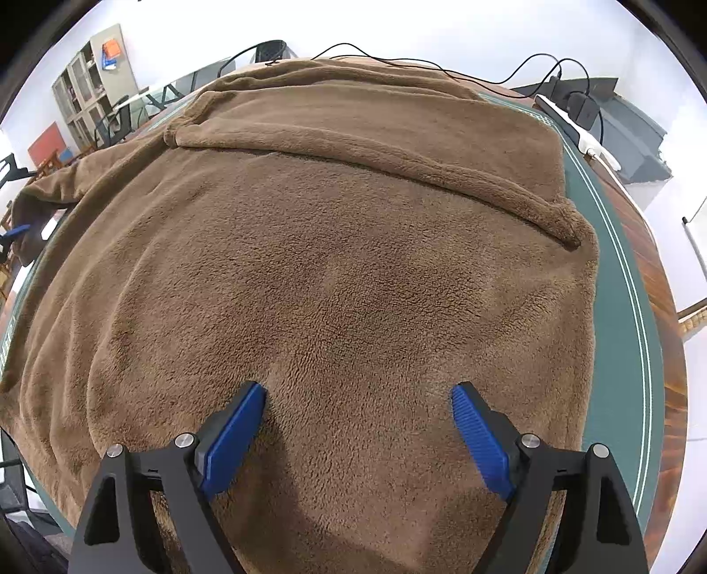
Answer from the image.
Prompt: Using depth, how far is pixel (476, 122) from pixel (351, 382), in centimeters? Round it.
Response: 26

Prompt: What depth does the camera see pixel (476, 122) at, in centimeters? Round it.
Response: 20

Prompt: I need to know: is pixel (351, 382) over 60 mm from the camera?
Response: Yep.

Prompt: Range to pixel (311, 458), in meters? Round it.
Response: 0.10

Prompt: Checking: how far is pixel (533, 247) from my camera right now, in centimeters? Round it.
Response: 15

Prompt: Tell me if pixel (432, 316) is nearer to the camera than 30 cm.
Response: Yep.

